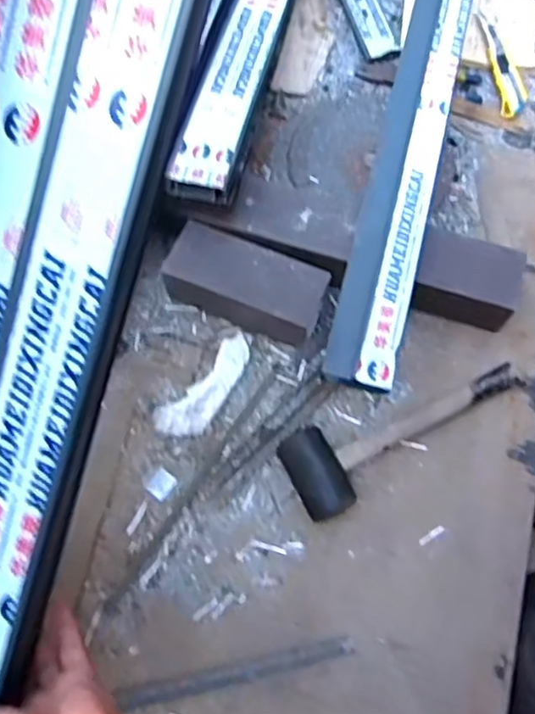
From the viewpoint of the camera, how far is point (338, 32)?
958 millimetres

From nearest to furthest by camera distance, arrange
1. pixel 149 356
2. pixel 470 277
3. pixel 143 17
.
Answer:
pixel 143 17
pixel 470 277
pixel 149 356

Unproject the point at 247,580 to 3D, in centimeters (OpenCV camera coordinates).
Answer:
(-2.2, 24.7, 72.9)

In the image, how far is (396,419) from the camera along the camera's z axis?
752 mm

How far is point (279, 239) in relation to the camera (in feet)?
2.492

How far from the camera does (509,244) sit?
0.822m

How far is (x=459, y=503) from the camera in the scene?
74.1 centimetres

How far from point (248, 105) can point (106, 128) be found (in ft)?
1.524

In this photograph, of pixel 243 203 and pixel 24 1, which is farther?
pixel 243 203

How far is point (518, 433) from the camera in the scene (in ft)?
2.489

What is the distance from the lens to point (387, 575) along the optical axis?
725 mm

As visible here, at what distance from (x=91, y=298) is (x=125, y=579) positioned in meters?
0.446

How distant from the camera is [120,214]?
37.7 centimetres

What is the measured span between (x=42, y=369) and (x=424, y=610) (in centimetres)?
51.0

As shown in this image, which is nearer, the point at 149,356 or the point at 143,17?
the point at 143,17

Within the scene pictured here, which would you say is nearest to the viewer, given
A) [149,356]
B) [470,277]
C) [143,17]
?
[143,17]

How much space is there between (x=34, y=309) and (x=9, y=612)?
0.221 m

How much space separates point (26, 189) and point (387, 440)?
50.2cm

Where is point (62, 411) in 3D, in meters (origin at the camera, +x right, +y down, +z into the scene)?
(-0.135, 0.035, 0.418)

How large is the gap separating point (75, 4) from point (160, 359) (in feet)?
1.656

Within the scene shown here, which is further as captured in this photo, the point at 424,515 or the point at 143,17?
the point at 424,515

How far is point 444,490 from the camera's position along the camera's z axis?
74.8 centimetres

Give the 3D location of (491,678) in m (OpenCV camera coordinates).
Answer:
(0.232, 0.330, 0.682)
